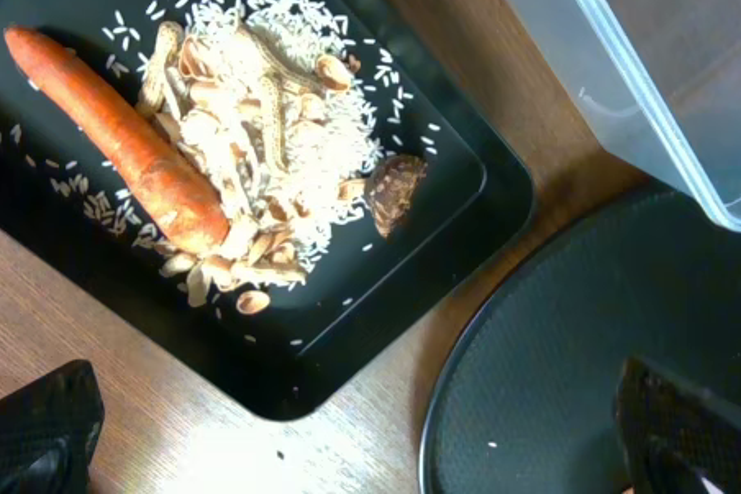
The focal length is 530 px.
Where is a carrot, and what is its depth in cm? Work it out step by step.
Position in the image: (176, 196)
Endpoints: (31, 29), (218, 245)
Size in pixels = √((218 − 31)² + (245 − 29)²) = 286 px
Physical size ≈ 12.4 cm
Distance = focal length × physical size / size in pixels = 530 × 12.4 / 286 = 23.0 cm
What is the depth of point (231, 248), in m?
0.263
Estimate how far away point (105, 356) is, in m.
0.299
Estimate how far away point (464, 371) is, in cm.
33.5
